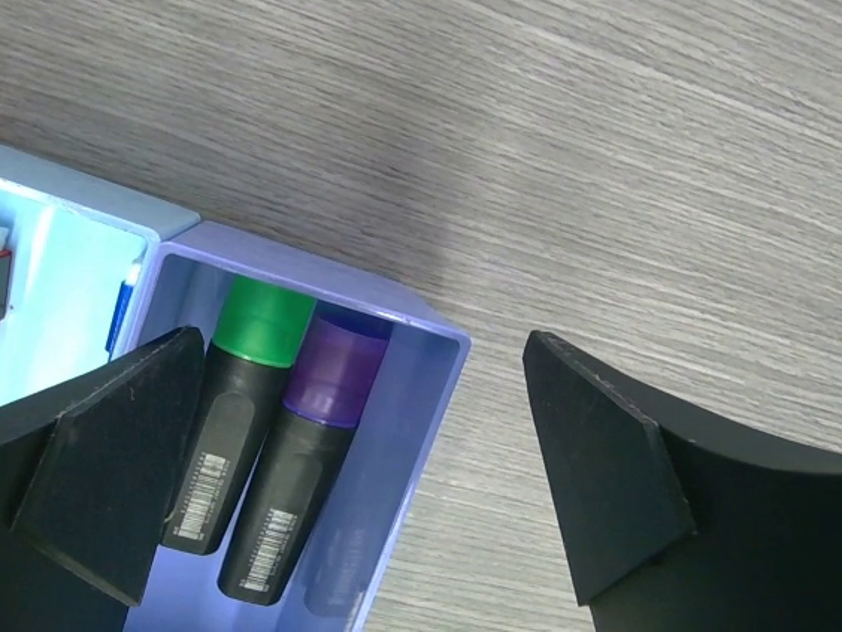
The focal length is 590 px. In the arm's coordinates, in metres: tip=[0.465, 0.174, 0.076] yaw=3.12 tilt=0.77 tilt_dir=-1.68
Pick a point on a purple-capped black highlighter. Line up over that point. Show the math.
Purple-capped black highlighter: at (344, 347)
Where the gripper would land: (353, 330)
Offset right in the image ≈ -0.003 m
Offset up in the image ≈ -0.005 m
Image right, in the arm's axes = (cos(yaw), sin(yaw)) = (cos(3.12), sin(3.12)) = (-1.000, 0.022)
Image up, in the arm's axes = (-sin(yaw), cos(yaw)) = (-0.022, -1.000)
Move = offset right · image right + offset up · image up = -0.003 · (-1.000, 0.022) + (-0.005) · (-0.022, -1.000) = (0.003, 0.005) m
Target = tip + move = (0.465, 0.174) + (0.003, 0.005) = (0.468, 0.179) m
Length of the move = √(0.003² + 0.005²) = 0.006 m
Lined up already (within 0.02 m)? 0.006 < 0.02, so yes
